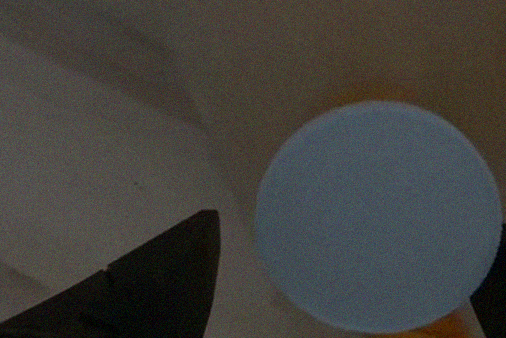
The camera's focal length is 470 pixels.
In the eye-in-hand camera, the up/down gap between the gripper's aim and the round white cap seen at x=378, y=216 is 16 mm up.
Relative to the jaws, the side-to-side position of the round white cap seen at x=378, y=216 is 3 mm right.
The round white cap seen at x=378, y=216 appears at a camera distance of 80 mm.
